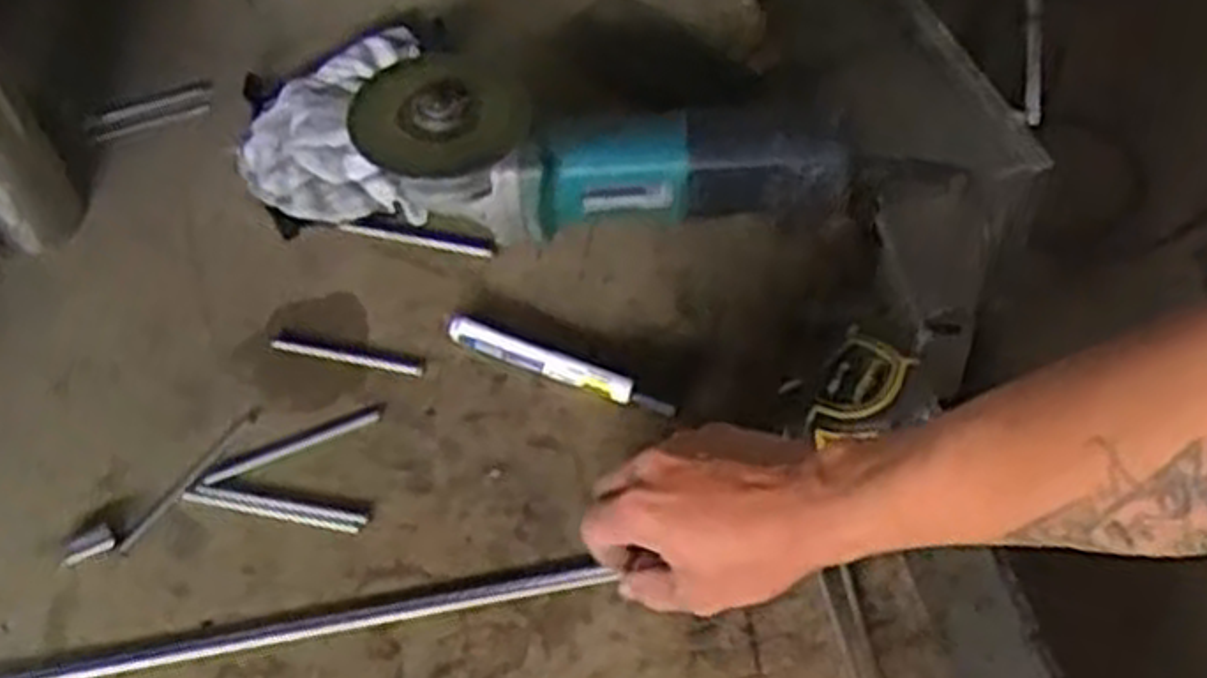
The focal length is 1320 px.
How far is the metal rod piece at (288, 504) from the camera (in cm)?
71.3
